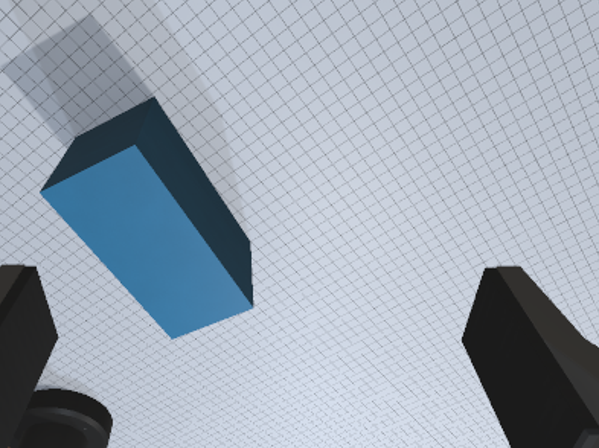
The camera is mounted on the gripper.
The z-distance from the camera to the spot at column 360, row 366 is 41.7cm.
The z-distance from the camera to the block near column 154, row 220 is 23.0cm.
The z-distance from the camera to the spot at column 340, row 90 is 26.4cm.
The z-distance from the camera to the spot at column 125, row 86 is 24.6cm.
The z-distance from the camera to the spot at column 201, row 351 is 38.5cm.
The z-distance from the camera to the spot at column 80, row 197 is 21.7cm.
